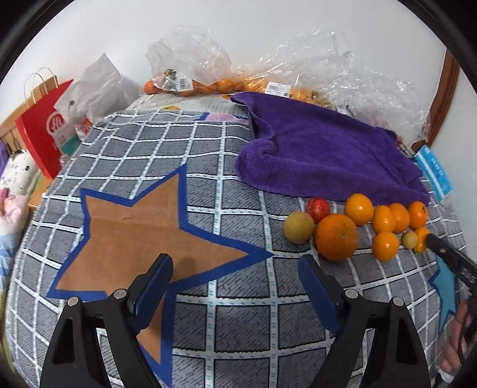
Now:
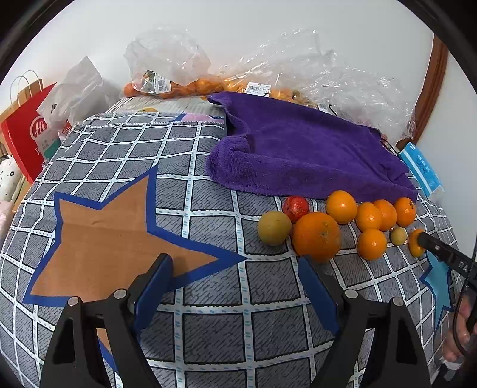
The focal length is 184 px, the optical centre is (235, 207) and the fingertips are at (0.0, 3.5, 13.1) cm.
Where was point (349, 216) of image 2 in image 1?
[366, 218]
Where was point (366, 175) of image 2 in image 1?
[382, 178]
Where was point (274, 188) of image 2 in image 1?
[298, 189]
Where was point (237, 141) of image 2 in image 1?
[265, 145]
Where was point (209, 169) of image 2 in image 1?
[238, 170]
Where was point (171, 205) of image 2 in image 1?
[202, 203]
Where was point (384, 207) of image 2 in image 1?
[398, 210]
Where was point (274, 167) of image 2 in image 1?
[298, 170]
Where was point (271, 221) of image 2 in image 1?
[295, 221]
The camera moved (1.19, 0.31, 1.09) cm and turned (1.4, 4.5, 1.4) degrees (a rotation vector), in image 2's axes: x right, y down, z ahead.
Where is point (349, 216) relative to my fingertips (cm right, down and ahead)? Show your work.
Same point in image 1: (366, 218)
Lens distortion: too large to triangulate
Depth: about 15.3 cm
Right of the camera: about 10.9 cm
Down from the camera: about 0.9 cm
From the fingertips = (right, down, depth) - fingertips = (10.9, 0.9, 15.3) - (0.0, 3.5, 13.1) = (10.9, -2.6, 2.2) cm
Between the fingers? no
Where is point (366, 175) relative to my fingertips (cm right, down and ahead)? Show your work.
Same point in image 1: (382, 178)
Lens distortion: too large to triangulate
Depth: about 23.7 cm
Right of the camera: about 20.9 cm
Down from the camera: about -5.2 cm
From the fingertips = (right, down, depth) - fingertips = (20.9, -5.2, 23.7) - (0.0, 3.5, 13.1) = (20.9, -8.7, 10.6) cm
Between the fingers? no
